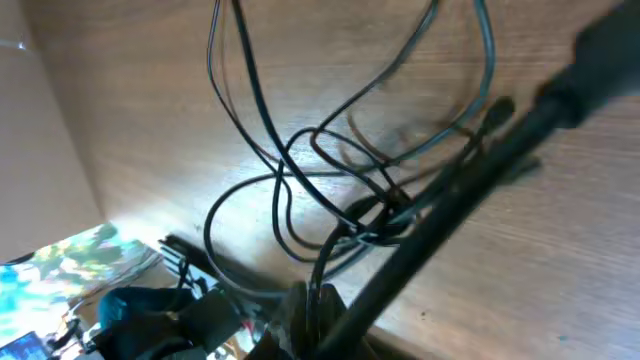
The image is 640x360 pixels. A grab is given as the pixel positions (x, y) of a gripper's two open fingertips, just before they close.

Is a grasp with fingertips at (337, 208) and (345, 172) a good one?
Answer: No

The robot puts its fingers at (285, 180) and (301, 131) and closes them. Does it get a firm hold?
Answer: Yes

